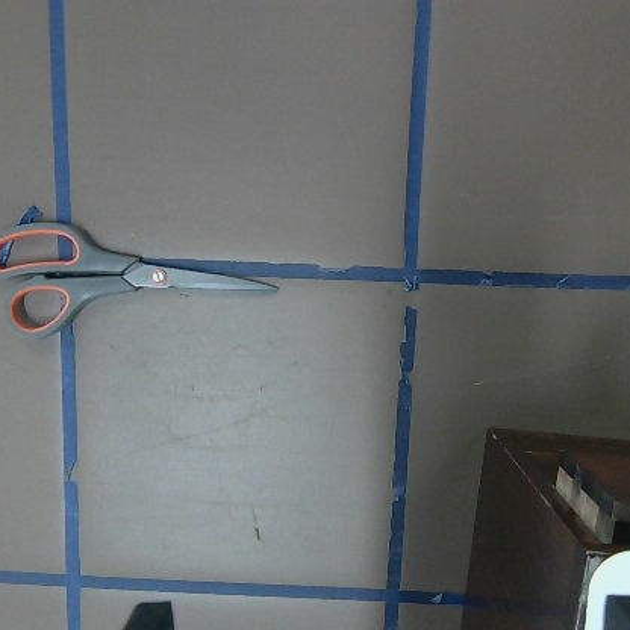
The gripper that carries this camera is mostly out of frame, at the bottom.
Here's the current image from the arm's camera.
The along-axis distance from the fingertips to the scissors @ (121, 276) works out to 34 centimeters.
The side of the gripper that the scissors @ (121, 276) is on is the left.
